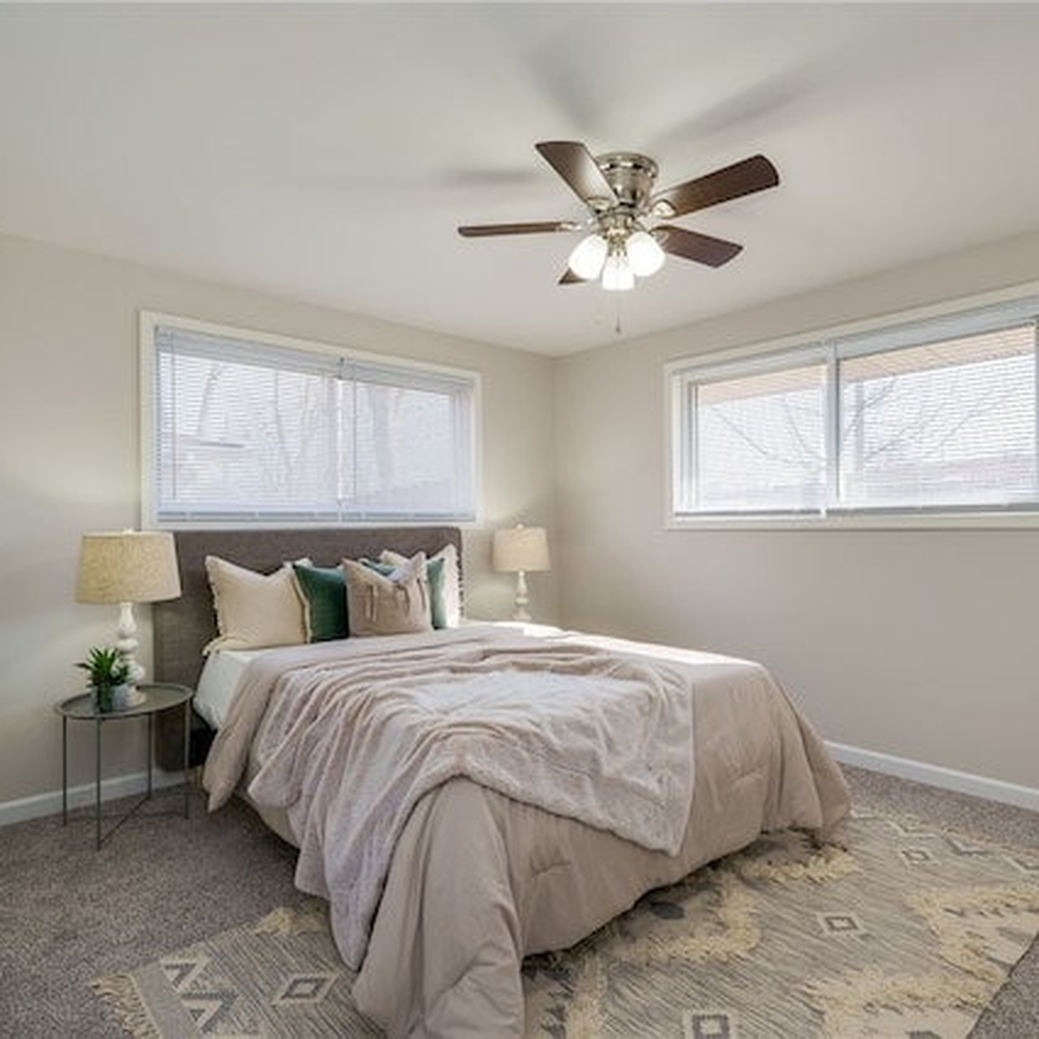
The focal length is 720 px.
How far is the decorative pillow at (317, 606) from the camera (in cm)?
342.2
